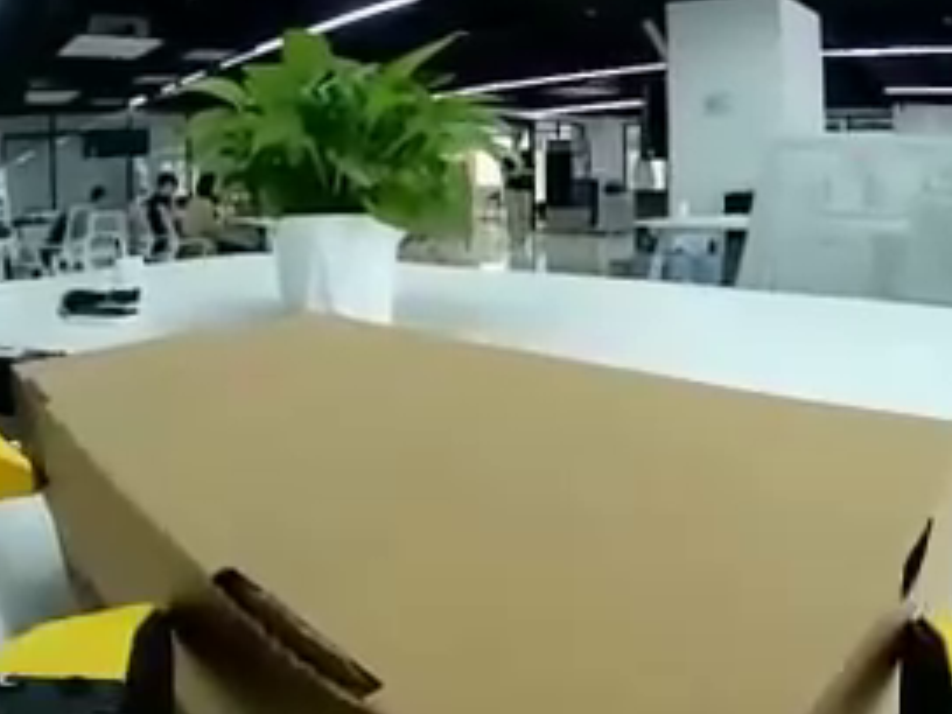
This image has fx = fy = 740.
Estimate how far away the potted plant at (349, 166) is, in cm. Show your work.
Physical span ~ 24.8 cm
Endpoints: (269, 215), (464, 98)
Apparent span = sqrt((464 - 269)**2 + (215 - 98)**2) = 227 px
Distance = focal length * physical span / apparent span = 740 * 24.8 / 227 = 80.8 cm
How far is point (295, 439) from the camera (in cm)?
16.0
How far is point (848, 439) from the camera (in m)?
0.146
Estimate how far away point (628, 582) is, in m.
0.102
